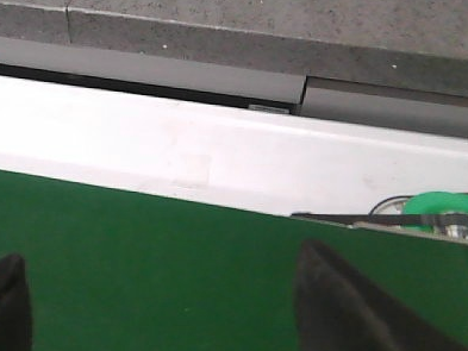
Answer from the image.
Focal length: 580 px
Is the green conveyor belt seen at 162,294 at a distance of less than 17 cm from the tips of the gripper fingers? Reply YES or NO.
NO.
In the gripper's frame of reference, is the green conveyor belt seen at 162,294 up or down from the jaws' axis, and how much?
Down: 14.5 cm.
